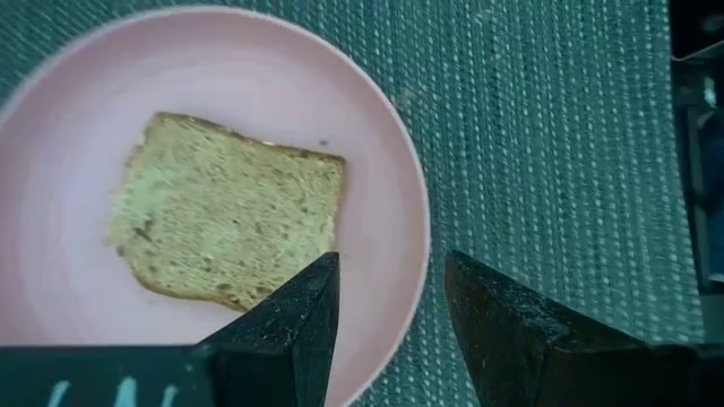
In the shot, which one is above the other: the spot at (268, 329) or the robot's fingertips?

The robot's fingertips

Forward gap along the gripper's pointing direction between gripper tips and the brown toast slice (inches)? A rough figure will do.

3 inches

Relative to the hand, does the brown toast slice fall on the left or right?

Left

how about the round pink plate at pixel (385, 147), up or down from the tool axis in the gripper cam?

Up

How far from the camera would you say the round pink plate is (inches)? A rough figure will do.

7 inches

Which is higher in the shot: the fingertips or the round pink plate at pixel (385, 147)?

The round pink plate at pixel (385, 147)

